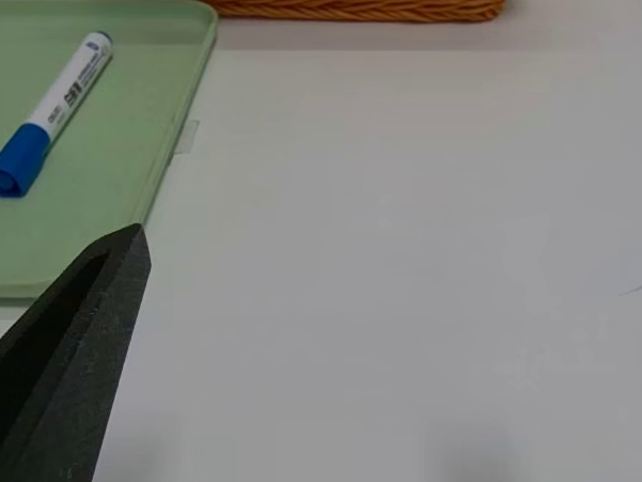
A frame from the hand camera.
how far away is point (314, 173) from the camera in this shot Answer: about 32.8 cm
how far away is point (263, 370) from the camera in this shot Answer: about 23.7 cm
how far away is point (501, 285) from the camera in this shot Answer: about 26.5 cm
how far away is point (499, 451) from the camera in this shot Answer: about 20.9 cm
how far away is point (217, 326) from the camera in this shot Answer: about 25.3 cm
how far away is point (228, 148) from the camera in this shot Answer: about 34.6 cm
Depth estimate for point (578, 43), please. Answer: about 43.1 cm
How far is point (578, 43) away from point (263, 370)? Answer: about 31.4 cm
